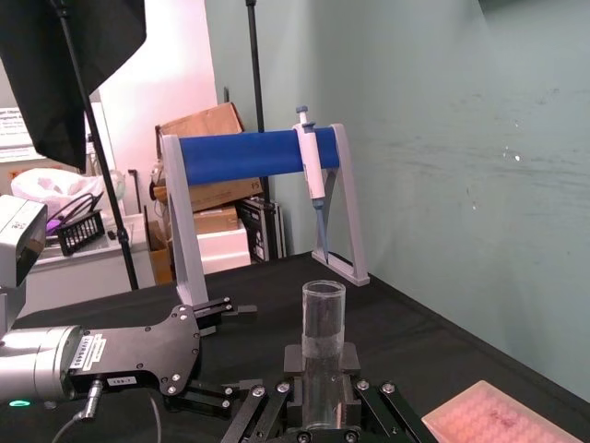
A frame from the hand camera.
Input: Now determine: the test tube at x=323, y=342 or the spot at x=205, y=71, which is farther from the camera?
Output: the spot at x=205, y=71
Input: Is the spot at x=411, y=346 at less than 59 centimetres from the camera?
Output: yes
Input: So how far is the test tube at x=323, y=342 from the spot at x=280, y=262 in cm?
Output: ~61.1 centimetres
